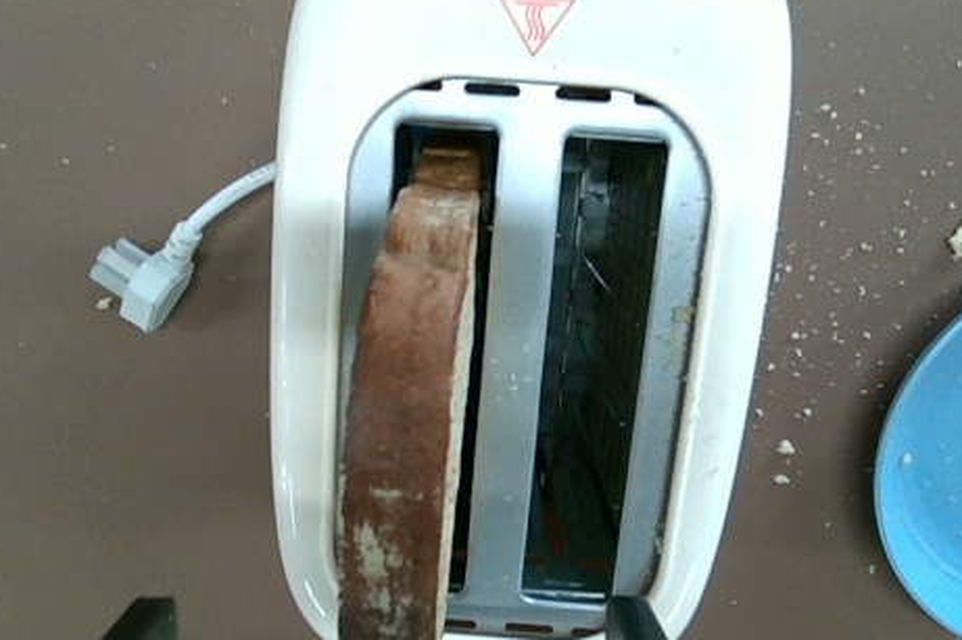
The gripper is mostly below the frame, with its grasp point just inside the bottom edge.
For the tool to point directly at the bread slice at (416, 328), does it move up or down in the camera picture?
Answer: up
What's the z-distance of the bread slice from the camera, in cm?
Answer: around 14.1 cm
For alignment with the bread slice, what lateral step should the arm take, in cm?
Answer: 0.6 cm to the right
